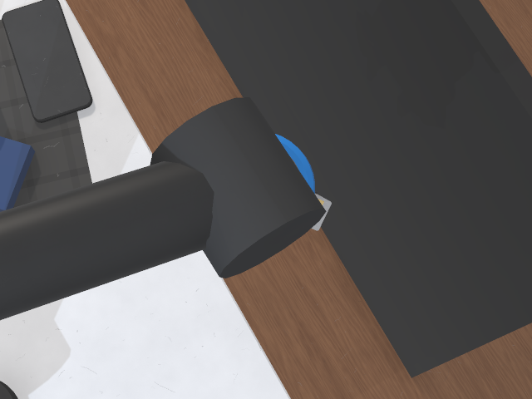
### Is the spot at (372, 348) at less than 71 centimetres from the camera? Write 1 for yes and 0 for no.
0

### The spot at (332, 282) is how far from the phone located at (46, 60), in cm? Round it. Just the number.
80

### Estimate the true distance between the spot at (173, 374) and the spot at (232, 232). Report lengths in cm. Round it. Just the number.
55

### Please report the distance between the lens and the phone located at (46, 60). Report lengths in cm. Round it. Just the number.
112

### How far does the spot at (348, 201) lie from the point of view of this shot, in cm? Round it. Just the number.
145

